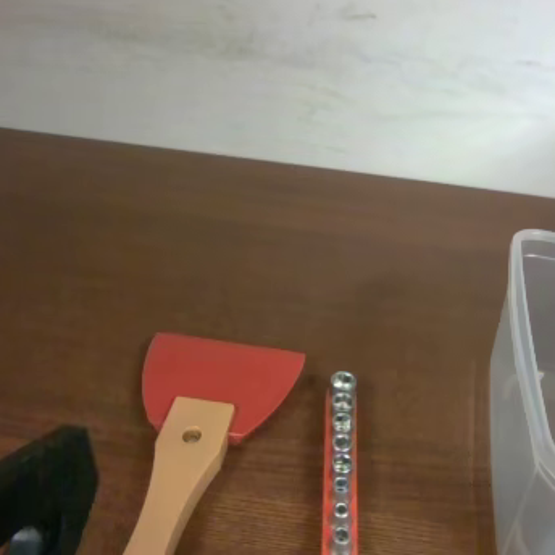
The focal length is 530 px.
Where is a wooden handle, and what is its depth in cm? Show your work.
Position in the image: (192, 434)
Endpoints: (152, 472), (205, 487)
Size in the image = √((205 - 152)² + (487 - 472)²) = 55 px
True size ≈ 2.6 cm
Depth = focal length × true size / size in the image = 530 × 2.6 / 55 = 25.1 cm
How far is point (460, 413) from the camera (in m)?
0.327
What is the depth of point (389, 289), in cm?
43.2
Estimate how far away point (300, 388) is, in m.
0.330
